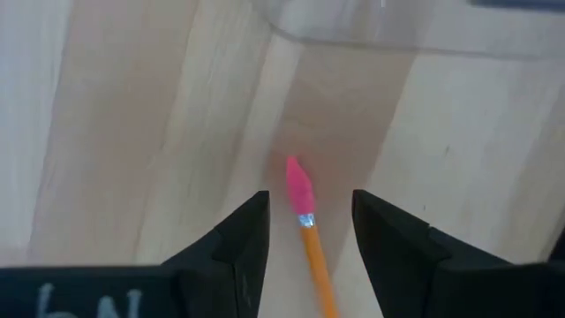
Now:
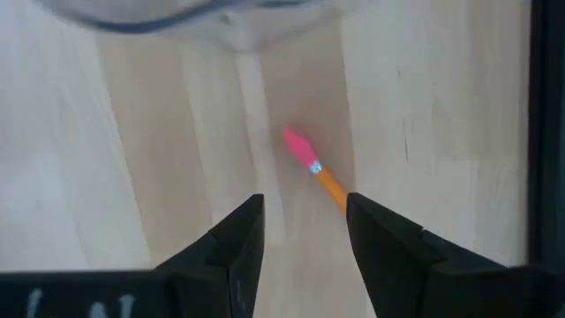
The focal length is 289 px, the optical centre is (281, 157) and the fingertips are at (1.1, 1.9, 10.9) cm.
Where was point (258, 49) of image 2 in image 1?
[305, 40]
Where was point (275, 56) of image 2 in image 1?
[321, 60]
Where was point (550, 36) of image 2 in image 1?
out of view
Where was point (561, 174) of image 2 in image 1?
out of view
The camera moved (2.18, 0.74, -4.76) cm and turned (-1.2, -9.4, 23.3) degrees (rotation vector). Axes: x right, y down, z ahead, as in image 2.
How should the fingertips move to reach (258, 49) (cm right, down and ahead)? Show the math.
Same point in image 1: (305, 40)
Lens distortion: small
With the camera's turn undone = (305, 40) rotated by (1.2, 9.4, -23.3) degrees = (302, 22)
Shift in x = 302 - 258 = 44 px
Pixels from centre = 302 - 281 = 21 px
Depth = (focal length × move right - pixels from centre × move ahead) / shift = (289 × 2.18 - 21 × (-4.76)) / 44 = (630.02 - (-99.96)) / 44 = 729.98 / 44 = 16.6 cm
Right of the camera = (x - centre x) × depth / focal length = (258 - 281) × 16.6 / 289 = -1.3 cm
Down from the camera = (y - centre y) × depth / focal length = (49 - 157) × 16.6 / 289 = -6.2 cm
Offset = (right, down, depth) - fingertips = (-1.3, -6.2, 16.6) - (1.1, 1.9, 10.9) = (-2.4, -8.1, 5.7) cm
Would closing now pinch that exact spot? no
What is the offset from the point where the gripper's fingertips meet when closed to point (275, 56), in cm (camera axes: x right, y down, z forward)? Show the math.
Same point in image 1: (321, 60)
Lens distortion: small
With the camera's turn undone = (321, 60) rotated by (1.2, 9.4, -23.3) degrees = (325, 33)
Shift in x = 325 - 275 = 50 px
Pixels from centre = 325 - 281 = 44 px
Depth = (focal length × move right - pixels from centre × move ahead) / shift = (289 × 2.18 - 44 × (-4.76)) / 50 = (630.02 - (-209.44)) / 50 = 839.46 / 50 = 16.8 cm
Right of the camera = (x - centre x) × depth / focal length = (275 - 281) × 16.8 / 289 = -0.3 cm
Down from the camera = (y - centre y) × depth / focal length = (56 - 157) × 16.8 / 289 = -5.9 cm
Offset = (right, down, depth) - fingertips = (-0.3, -5.9, 16.8) - (1.1, 1.9, 10.9) = (-1.4, -7.8, 5.9) cm
Would closing now pinch that exact spot? no
